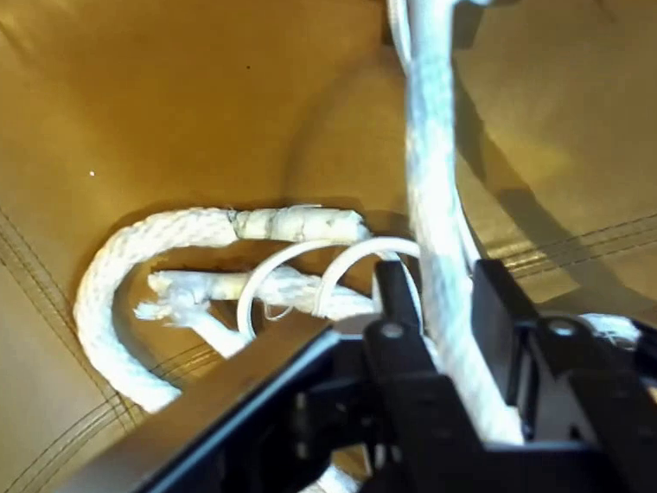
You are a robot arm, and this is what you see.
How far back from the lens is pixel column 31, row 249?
307 millimetres
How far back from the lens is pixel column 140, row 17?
262 millimetres
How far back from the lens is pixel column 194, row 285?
317 millimetres
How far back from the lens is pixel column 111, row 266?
312 millimetres
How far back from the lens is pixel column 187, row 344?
341 millimetres
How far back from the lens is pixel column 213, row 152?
287 millimetres
